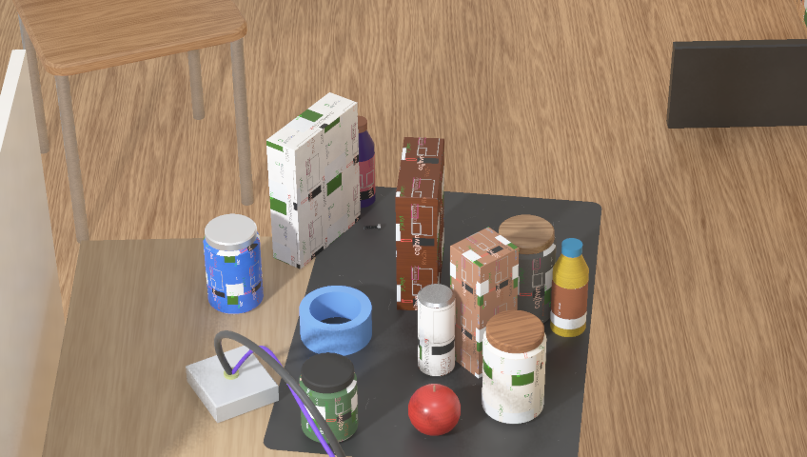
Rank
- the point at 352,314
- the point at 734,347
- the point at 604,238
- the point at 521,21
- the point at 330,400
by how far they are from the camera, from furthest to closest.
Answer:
the point at 521,21, the point at 604,238, the point at 734,347, the point at 352,314, the point at 330,400

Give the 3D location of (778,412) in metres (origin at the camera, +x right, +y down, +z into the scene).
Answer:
(0.736, 0.361, 3.859)

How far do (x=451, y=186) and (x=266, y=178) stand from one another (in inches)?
16.73

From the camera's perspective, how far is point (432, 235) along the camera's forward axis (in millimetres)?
2856

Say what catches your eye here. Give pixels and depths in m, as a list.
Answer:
- can (436, 329): 2.763 m

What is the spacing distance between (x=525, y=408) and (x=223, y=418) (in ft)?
1.382

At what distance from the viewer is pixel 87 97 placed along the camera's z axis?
4.805 meters

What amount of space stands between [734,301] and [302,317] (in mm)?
1539

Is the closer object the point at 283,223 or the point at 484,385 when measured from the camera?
the point at 484,385

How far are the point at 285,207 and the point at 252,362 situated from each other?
11.12 inches

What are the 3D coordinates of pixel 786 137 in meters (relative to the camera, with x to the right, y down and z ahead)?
(0.903, -0.214, 4.637)

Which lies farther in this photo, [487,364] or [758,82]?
[758,82]

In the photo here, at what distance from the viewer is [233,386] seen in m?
2.759

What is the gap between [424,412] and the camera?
267.9cm

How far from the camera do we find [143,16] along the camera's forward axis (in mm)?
4207

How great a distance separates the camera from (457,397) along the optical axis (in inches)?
106.66

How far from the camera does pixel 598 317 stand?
4102 millimetres

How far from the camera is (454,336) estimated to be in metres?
2.795
